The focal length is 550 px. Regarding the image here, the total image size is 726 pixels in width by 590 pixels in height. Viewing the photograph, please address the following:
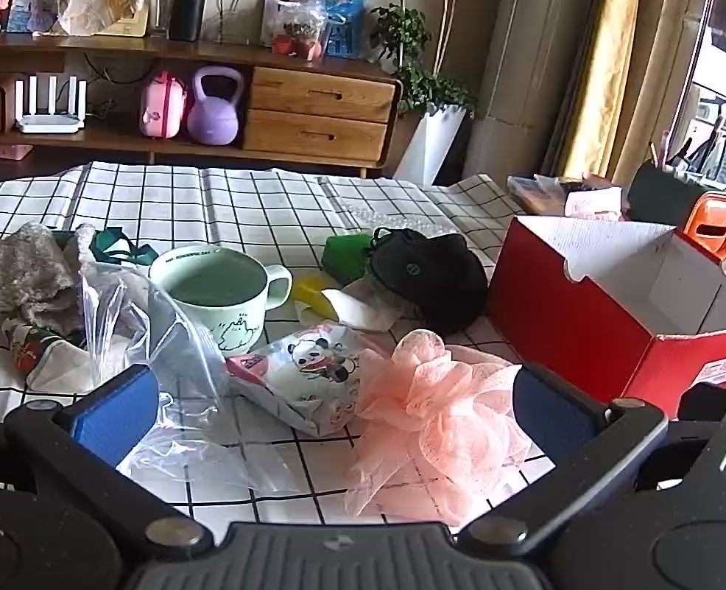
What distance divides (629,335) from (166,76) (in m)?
1.734

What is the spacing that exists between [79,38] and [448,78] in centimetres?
142.8

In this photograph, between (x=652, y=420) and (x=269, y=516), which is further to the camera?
(x=269, y=516)

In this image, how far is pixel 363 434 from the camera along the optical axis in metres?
0.377

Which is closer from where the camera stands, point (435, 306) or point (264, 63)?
point (435, 306)

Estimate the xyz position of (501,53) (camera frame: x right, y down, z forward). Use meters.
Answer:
(0.547, -0.923, 1.948)

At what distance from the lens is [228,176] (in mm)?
755

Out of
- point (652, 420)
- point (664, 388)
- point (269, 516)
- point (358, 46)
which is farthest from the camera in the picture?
point (358, 46)

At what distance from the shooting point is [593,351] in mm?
430

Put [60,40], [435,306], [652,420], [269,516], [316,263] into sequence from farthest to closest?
[60,40] → [316,263] → [435,306] → [269,516] → [652,420]

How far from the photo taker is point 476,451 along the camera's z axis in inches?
13.55

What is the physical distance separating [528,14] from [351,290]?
176.7cm

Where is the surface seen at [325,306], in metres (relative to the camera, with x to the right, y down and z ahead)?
(-0.033, 0.011, 0.490)

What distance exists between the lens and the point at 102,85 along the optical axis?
5.980 feet

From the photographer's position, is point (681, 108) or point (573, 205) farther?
point (681, 108)

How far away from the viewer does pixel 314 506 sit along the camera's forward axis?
0.325 meters

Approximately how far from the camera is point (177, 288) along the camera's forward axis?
418 millimetres

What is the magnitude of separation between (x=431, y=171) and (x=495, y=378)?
6.180 ft

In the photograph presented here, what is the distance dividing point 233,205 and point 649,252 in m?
0.538

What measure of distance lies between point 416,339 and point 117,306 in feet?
0.652

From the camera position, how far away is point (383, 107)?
1.889 meters

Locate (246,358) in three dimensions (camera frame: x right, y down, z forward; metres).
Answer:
(-0.085, 0.047, 0.398)

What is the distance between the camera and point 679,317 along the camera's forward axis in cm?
62.9
